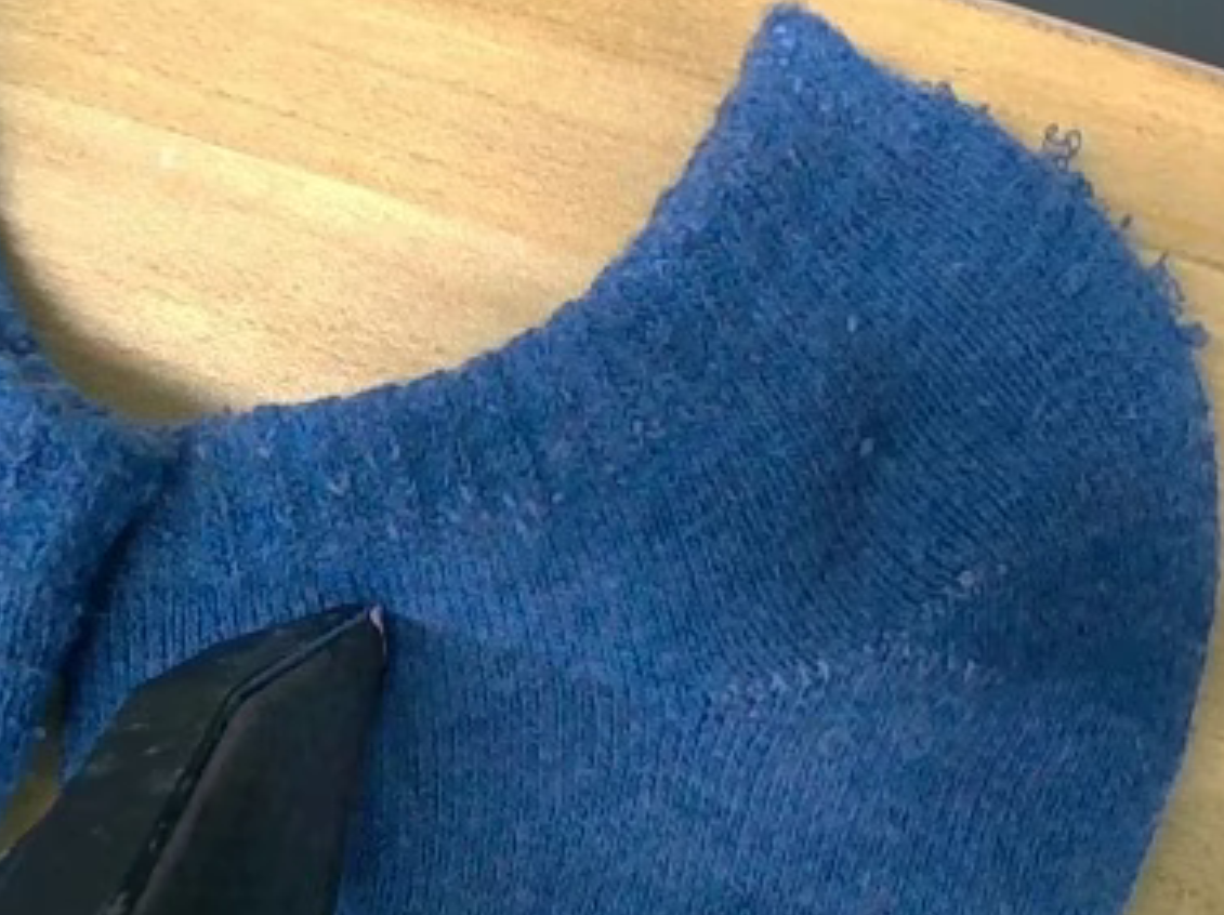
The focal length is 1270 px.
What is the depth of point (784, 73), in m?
0.107
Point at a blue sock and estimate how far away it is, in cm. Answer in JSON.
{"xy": [790, 575], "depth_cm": 9.9}
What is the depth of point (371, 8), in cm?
11.2
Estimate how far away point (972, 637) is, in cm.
10.0
